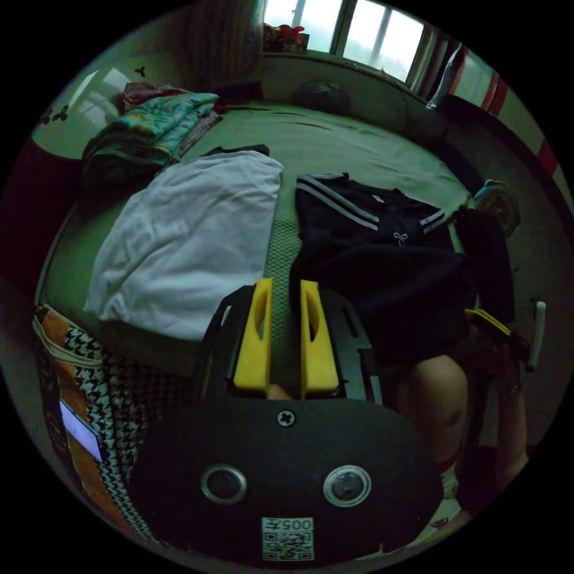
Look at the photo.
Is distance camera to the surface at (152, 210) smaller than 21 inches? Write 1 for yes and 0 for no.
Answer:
1
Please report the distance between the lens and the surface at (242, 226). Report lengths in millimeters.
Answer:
About 317 millimeters from the camera.
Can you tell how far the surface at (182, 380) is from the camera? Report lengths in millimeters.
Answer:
The camera is 510 millimeters from the surface at (182, 380).
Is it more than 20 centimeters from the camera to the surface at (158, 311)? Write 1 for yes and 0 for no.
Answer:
1
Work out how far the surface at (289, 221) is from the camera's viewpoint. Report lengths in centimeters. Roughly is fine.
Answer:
Around 36 centimeters.
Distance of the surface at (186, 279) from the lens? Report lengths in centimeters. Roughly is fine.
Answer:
The depth is 27 centimeters.
